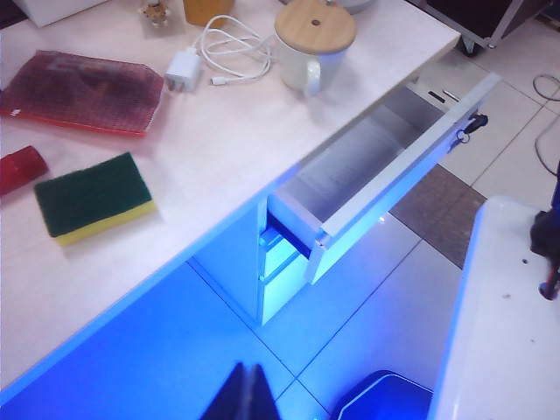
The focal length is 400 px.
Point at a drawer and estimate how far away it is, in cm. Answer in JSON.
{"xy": [341, 192], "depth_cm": 66.6}
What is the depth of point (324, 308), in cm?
122.8
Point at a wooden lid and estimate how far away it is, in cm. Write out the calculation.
Pixel: (316, 26)
Opposite edges: (275, 27), (355, 27)
Size in pixels = 355 − 275 = 80 px
Real size ≈ 10.3 cm
Depth = focal length × real size / size in pixels = 400 × 10.3 / 80 = 51.5 cm
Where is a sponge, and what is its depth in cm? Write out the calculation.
Pixel: (82, 203)
Opposite edges: (83, 169), (106, 229)
Size in pixels = √((106 − 83)² + (229 − 169)²) = 64 px
Real size ≈ 6.9 cm
Depth = focal length × real size / size in pixels = 400 × 6.9 / 64 = 43.1 cm
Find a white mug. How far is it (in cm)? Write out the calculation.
Pixel: (308, 73)
Opposite edges: (279, 62), (334, 74)
Size in pixels = √((334 − 279)² + (74 − 62)²) = 56 px
Real size ≈ 7.4 cm
Depth = focal length × real size / size in pixels = 400 × 7.4 / 56 = 52.9 cm
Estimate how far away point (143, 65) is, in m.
0.505
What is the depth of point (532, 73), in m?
1.936
